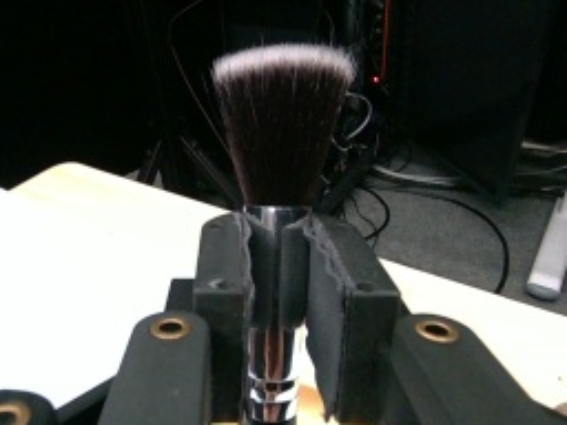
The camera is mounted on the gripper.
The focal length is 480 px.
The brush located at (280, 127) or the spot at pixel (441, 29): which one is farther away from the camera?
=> the spot at pixel (441, 29)
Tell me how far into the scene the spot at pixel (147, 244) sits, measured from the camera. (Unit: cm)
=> approximately 41 centimeters
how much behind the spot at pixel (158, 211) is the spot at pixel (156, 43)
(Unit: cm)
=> approximately 67 centimeters
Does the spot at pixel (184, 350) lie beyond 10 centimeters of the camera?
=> no
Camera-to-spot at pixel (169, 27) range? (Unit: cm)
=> approximately 120 centimeters
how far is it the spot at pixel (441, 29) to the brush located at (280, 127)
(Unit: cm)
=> approximately 141 centimeters
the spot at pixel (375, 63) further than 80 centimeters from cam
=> yes
